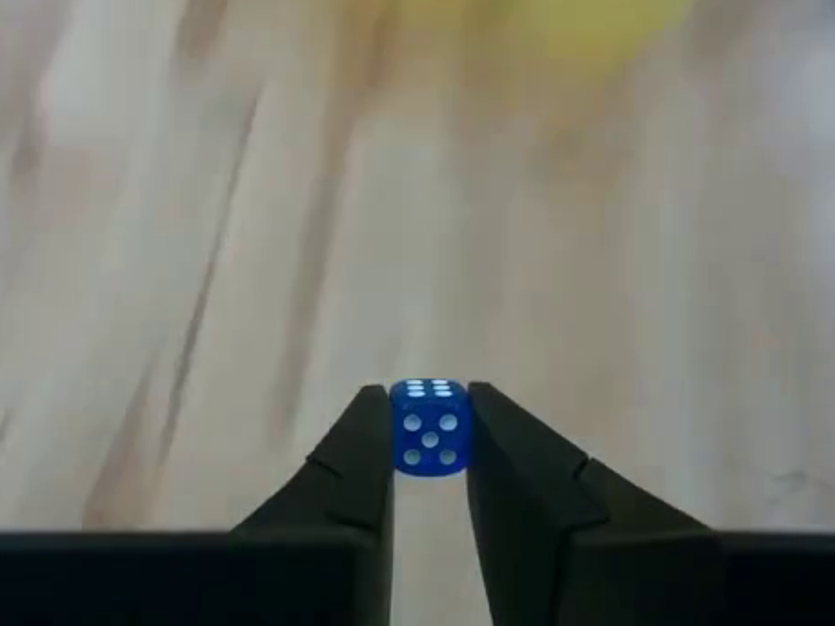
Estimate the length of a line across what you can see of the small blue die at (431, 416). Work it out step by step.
Real size ≈ 1.6 cm
Edge pixels: (431, 379), (431, 475)
Size in the image = 475 - 379 = 96 px
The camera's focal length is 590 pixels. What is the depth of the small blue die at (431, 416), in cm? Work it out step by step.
Distance from the camera = focal length · real size / size in the image = 590 · 1.6 / 96 = 9.8 cm
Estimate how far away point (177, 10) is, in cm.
27.6
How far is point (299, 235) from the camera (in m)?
0.251
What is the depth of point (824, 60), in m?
0.366
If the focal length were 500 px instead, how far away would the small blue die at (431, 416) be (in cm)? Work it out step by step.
Distance from the camera = focal length · real size / size in the image = 500 · 1.6 / 96 = 8.3 cm
